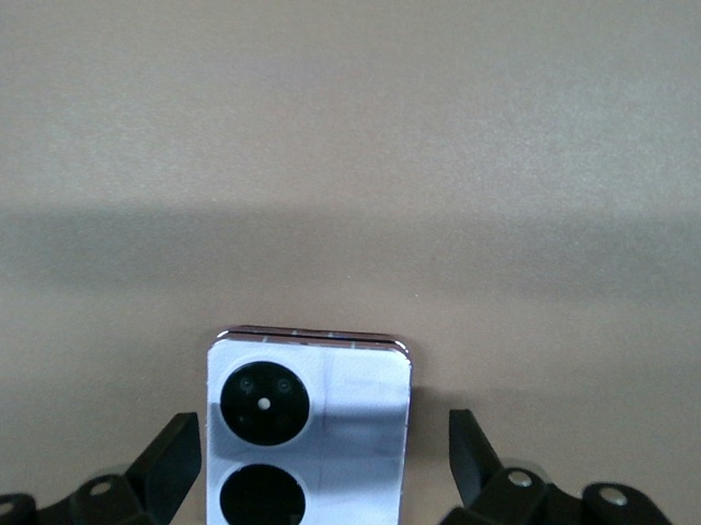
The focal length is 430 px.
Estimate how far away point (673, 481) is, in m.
0.167
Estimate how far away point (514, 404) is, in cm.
16.4
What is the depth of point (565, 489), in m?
0.168
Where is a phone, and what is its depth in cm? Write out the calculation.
Position in the image: (308, 405)
Endpoints: (207, 425), (406, 425)
Apparent size = 406 - 207 = 199 px
True size ≈ 7.1 cm
Distance = focal length × true size / apparent size = 430 × 7.1 / 199 = 15.3 cm
